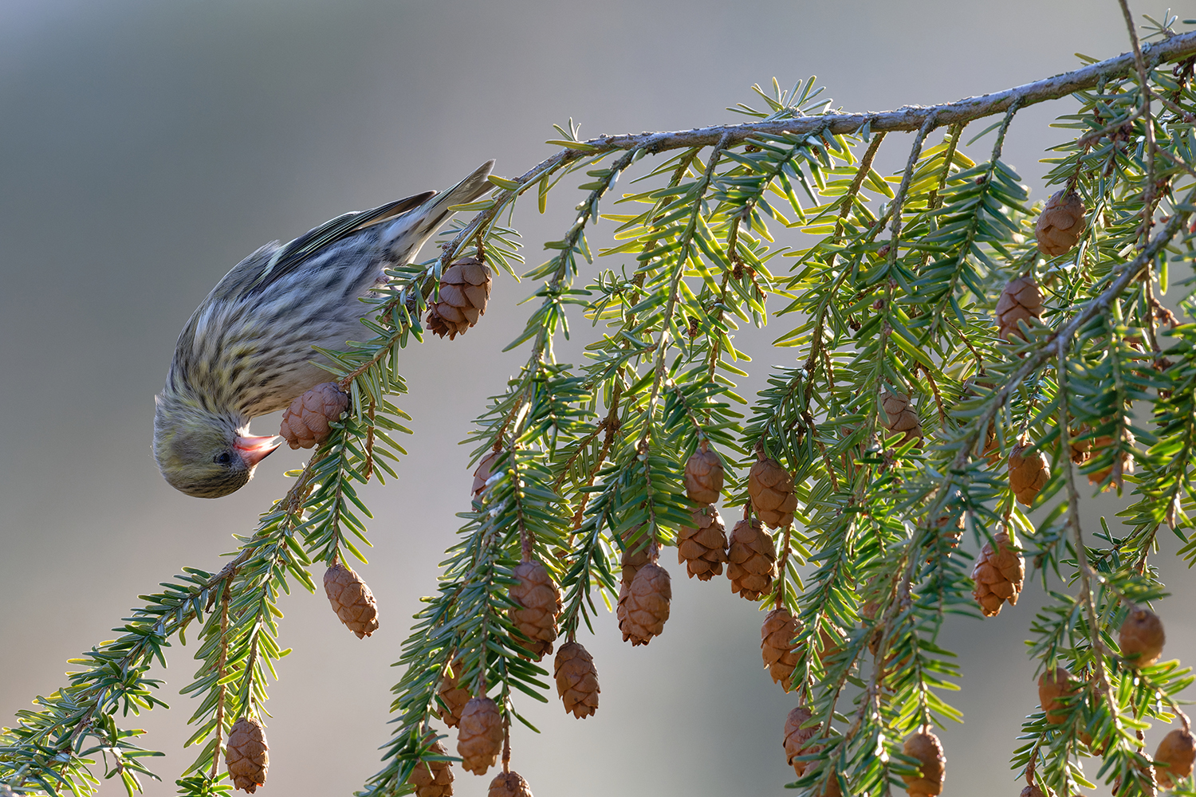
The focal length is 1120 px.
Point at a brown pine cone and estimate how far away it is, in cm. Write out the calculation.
Location: (535, 608)
Edges: (531, 562), (537, 661)
Span in the image = √((537 - 531)² + (661 - 562)²) = 99 px
True span ≈ 2.3 cm
Depth = focal length · true span / span in the image = 1120 · 2.3 / 99 = 26.0 cm
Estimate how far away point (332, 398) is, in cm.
31.6
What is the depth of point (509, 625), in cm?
26.1
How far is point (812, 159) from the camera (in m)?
0.28
